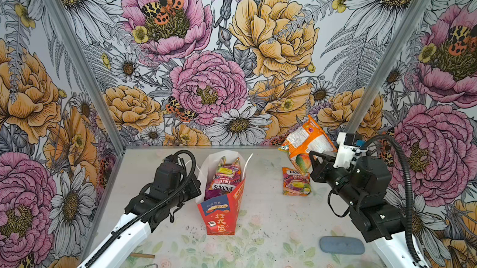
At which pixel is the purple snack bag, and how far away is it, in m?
(209, 193), 0.896 m
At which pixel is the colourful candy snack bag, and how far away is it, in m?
(227, 176), 0.857 m
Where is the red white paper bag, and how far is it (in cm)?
(220, 214), 81.5 cm
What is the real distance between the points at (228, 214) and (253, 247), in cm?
19.8
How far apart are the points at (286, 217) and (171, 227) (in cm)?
48.2
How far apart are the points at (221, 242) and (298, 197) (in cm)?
40.5
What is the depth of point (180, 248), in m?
0.893
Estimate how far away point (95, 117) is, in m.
1.034
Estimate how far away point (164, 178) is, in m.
0.563
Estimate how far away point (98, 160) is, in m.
1.062
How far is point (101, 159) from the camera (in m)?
1.085
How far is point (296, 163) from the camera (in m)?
0.713
